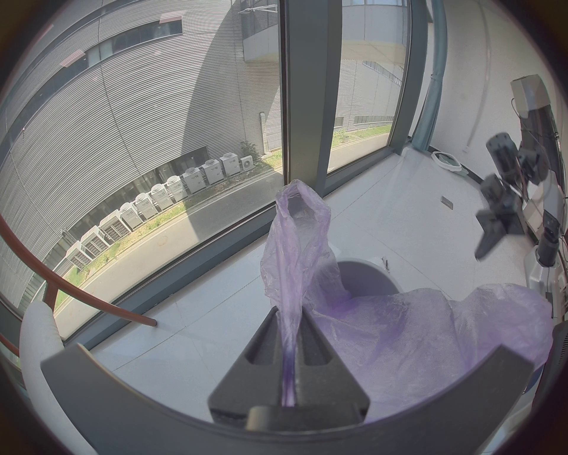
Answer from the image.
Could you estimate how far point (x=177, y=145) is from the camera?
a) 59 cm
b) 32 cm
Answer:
b
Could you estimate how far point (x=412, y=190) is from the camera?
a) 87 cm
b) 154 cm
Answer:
a
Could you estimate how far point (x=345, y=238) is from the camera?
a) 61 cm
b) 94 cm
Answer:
a
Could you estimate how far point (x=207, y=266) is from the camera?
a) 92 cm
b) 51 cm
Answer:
b
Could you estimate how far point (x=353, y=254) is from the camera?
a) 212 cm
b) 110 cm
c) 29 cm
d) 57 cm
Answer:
d
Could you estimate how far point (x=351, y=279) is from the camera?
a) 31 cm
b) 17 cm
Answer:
a
